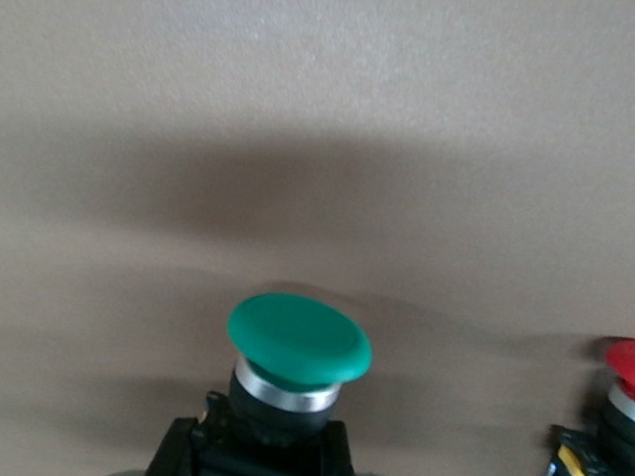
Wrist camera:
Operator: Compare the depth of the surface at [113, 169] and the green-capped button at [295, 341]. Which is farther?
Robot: the surface at [113, 169]
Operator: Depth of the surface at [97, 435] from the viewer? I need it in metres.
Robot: 0.189 metres
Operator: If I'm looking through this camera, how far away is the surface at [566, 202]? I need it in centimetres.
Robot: 17.3 centimetres
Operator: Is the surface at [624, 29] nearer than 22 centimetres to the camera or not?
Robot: yep
